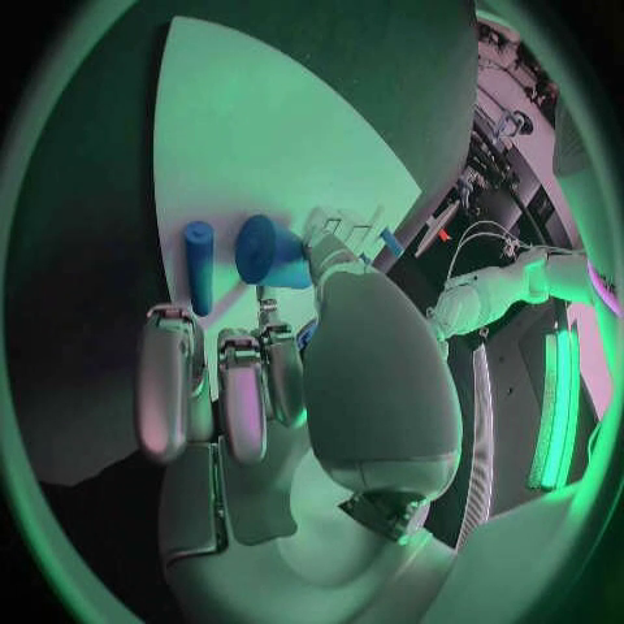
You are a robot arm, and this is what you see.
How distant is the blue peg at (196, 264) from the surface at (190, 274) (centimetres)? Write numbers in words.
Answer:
one centimetre
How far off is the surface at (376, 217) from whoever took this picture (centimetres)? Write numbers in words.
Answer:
twenty-one centimetres
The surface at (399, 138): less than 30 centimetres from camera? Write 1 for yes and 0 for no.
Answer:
1
